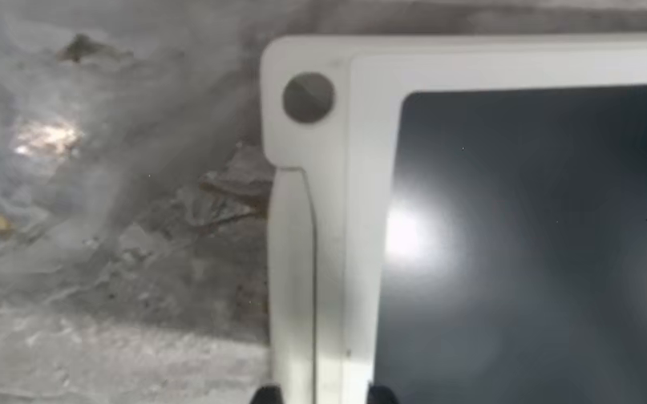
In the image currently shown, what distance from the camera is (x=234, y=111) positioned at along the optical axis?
0.087 metres

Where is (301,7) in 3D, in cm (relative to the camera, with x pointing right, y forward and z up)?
(-0.3, 7.9, 2.8)

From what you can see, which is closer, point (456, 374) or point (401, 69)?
point (401, 69)

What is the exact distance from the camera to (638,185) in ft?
0.324

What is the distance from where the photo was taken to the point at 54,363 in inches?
4.22

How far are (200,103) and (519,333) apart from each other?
0.253ft

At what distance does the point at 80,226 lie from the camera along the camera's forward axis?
0.093 metres

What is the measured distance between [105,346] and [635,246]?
10.3 cm

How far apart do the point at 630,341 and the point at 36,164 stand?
4.77 inches

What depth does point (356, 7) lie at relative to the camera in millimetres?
80

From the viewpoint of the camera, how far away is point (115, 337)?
10.6cm

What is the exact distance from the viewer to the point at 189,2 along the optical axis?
7.7 cm

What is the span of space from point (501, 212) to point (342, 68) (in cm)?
3.9

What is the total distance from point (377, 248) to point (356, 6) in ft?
0.131

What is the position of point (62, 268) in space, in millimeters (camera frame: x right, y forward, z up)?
(-45, 97, -10)

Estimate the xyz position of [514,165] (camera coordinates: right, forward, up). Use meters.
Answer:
(0.033, 0.093, 0.006)

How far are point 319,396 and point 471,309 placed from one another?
0.034 metres

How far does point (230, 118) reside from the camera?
8.7cm

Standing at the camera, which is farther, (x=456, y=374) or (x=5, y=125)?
(x=456, y=374)

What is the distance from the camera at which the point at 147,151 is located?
88mm
